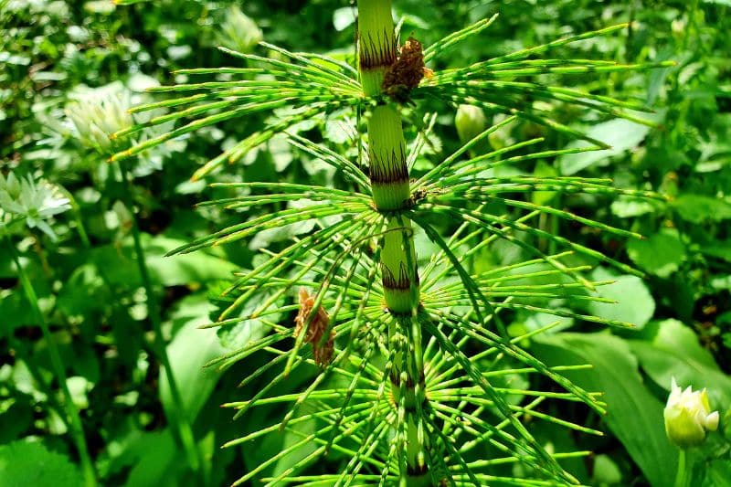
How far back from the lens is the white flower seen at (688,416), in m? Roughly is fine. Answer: 0.36m
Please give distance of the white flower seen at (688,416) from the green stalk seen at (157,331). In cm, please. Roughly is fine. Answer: 25cm
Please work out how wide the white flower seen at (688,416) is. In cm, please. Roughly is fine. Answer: 2cm
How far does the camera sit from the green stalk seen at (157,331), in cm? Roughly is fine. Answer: 46cm
